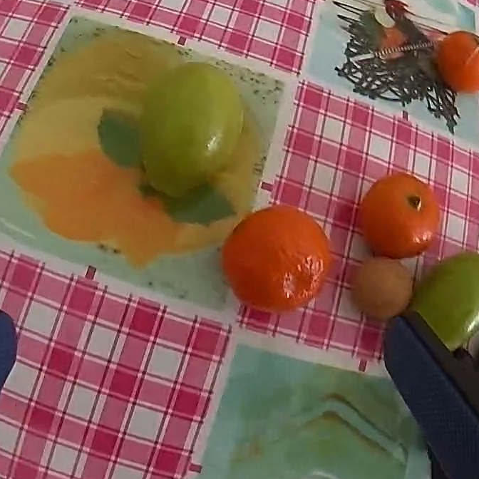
If the mandarin at (x=276, y=257) slides left in the image, does the sideways gap between it and the green fruit at (x=191, y=129) get smaller? yes
Someone told to hand over the left one of the brown fruit at (x=383, y=286) and the mandarin at (x=276, y=257), as seen in this photo, gives the brown fruit at (x=383, y=286). Was that wrong? yes
